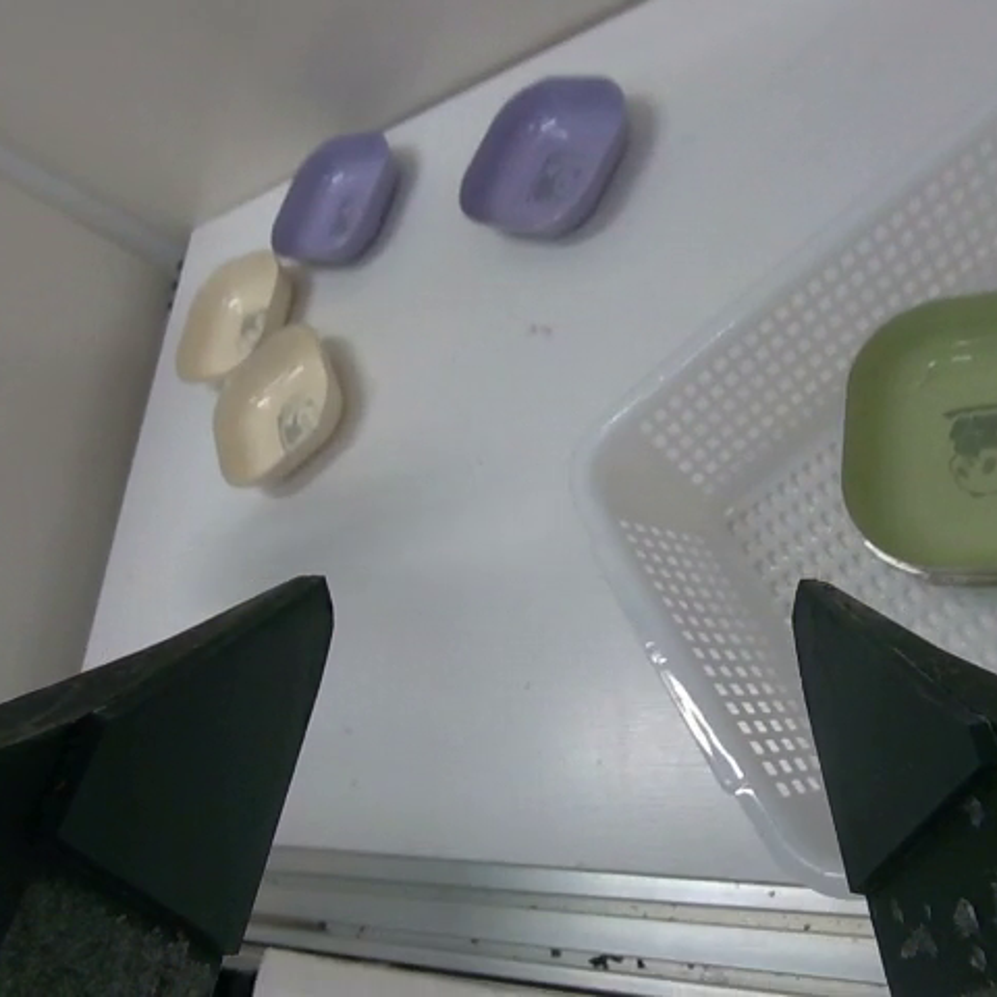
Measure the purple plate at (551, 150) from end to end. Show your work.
Actual size: about 14.2 cm
Endpoints: (509, 232), (586, 78)
Apparent size = sqrt((586 - 509)^2 + (232 - 78)^2) = 172 px
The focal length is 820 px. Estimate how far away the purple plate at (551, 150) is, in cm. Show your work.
Depth = focal length * actual size / apparent size = 820 * 14.2 / 172 = 67.7 cm
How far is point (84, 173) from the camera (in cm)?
93.4
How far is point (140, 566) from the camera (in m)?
0.83
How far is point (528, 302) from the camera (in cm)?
65.9
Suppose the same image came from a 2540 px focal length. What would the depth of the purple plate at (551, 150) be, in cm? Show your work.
Depth = focal length * actual size / apparent size = 2540 * 14.2 / 172 = 209.7 cm
